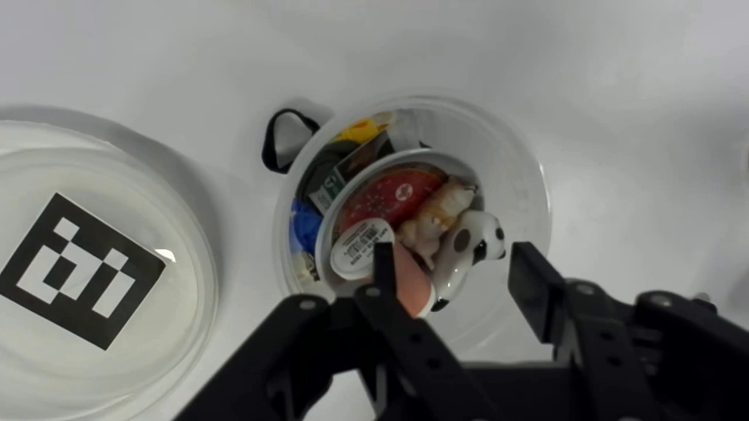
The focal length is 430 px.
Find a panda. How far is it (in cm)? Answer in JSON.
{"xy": [465, 253], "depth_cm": 18.2}
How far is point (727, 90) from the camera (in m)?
0.29
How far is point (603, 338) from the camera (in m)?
0.10
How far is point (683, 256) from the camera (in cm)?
31.5
